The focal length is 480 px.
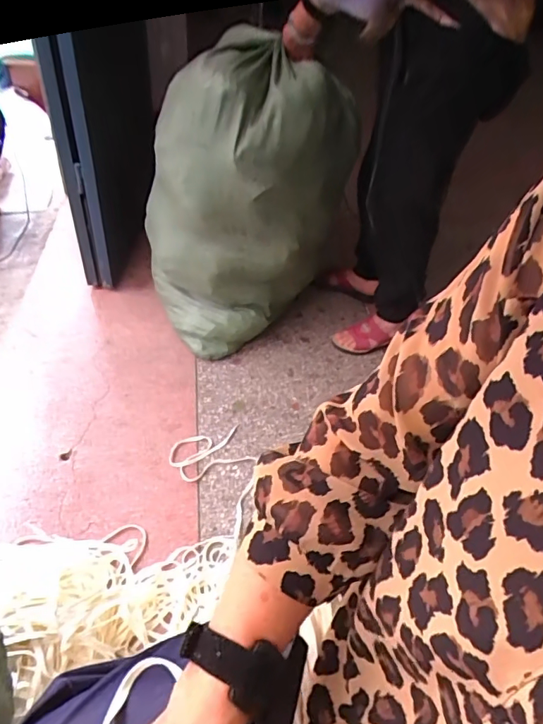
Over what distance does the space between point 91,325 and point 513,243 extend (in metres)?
1.317

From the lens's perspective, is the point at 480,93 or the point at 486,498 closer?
the point at 486,498

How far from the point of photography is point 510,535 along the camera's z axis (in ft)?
0.651

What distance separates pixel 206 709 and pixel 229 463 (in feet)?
2.686

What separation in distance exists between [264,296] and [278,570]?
102.8 cm

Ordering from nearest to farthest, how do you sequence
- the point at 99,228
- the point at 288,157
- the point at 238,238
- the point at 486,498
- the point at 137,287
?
1. the point at 486,498
2. the point at 288,157
3. the point at 238,238
4. the point at 99,228
5. the point at 137,287

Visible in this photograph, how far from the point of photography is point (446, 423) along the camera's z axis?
0.276 metres

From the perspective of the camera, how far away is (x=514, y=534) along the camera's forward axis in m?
0.197

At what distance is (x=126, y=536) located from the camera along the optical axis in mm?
929

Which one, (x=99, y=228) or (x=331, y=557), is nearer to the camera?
(x=331, y=557)

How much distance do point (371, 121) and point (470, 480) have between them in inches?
49.64

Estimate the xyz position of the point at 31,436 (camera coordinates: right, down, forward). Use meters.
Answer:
(-0.551, 0.171, 1.105)

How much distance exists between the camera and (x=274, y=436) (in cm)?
116.3

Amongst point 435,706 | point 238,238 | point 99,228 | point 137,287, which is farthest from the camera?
point 137,287

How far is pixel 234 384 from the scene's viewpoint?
1273 mm

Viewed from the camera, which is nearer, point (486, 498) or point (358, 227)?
point (486, 498)

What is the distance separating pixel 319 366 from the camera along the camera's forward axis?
1364 millimetres

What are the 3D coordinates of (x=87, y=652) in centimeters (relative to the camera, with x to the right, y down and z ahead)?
(-27.5, 43.3, 71.7)

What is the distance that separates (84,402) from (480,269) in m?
1.093

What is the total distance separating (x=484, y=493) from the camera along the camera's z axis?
0.216 m

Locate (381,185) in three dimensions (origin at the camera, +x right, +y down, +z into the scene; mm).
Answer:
(246, -392, 1072)

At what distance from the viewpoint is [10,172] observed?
2143 mm

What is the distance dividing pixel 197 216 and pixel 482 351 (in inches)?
39.25
